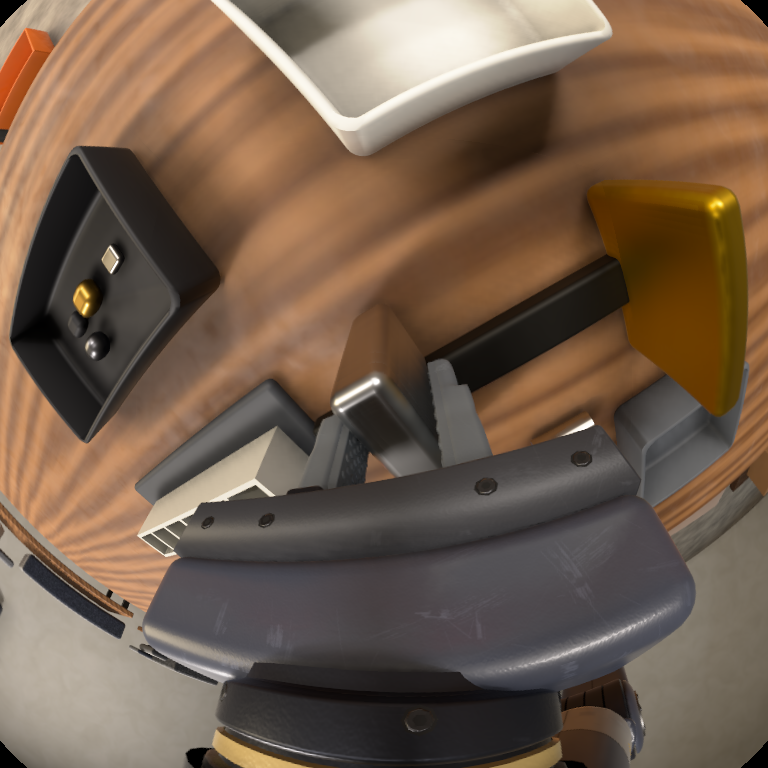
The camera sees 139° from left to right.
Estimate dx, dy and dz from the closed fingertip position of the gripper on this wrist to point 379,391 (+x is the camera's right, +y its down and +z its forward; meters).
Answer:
(-0.009, 0.000, -0.053)

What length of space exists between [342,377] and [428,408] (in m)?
0.040

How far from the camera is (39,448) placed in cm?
27.5

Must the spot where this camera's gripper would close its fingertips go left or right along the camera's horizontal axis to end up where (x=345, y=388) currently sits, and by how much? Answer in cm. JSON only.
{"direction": "left", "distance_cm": 2.1}

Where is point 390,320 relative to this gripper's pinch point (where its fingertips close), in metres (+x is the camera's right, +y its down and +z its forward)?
(-0.005, -0.034, -0.001)

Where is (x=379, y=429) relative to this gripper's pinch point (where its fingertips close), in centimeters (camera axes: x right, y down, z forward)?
(-0.9, 1.4, -4.6)

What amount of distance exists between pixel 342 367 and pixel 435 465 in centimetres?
5.3

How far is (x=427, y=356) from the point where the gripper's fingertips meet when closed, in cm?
4.2

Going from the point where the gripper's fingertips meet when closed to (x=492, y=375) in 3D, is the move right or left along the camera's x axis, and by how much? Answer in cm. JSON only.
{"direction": "right", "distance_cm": 5.7}

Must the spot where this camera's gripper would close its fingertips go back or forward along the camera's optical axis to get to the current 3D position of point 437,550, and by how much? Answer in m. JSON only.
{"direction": "back", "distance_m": 0.107}

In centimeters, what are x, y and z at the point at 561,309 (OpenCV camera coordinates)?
(10.1, -4.3, 15.8)

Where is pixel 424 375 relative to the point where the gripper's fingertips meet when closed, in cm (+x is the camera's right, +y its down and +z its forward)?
(1.3, -0.7, 0.5)

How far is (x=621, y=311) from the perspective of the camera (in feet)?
0.567

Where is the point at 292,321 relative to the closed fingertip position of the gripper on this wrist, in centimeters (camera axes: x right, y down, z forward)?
(-6.3, -4.0, 2.8)

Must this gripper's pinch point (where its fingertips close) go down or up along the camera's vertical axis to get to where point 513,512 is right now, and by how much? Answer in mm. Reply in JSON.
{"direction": "down", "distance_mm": 21}

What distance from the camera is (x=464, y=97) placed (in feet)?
0.323

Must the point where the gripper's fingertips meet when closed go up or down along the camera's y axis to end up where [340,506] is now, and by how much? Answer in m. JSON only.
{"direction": "down", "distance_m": 0.025}

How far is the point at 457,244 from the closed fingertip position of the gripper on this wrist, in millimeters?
85

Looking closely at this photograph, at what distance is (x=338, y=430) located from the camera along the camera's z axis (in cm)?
11.8

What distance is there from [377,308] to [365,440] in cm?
8.0
